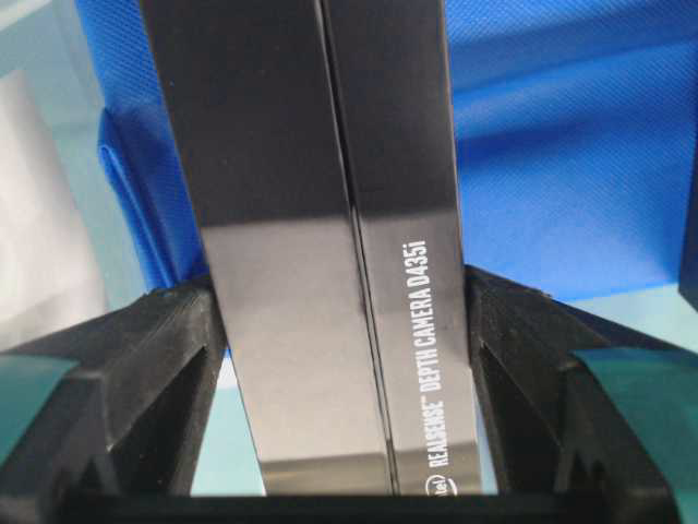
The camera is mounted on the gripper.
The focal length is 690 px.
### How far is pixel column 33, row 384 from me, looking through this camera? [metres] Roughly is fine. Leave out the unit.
0.09

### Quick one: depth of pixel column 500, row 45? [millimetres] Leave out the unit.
214

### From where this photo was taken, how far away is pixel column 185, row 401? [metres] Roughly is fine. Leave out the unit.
0.14

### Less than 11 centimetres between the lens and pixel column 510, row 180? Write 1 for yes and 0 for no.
0

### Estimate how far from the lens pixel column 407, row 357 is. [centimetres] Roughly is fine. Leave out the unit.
15

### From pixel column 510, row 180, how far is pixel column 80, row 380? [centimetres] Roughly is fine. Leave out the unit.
18

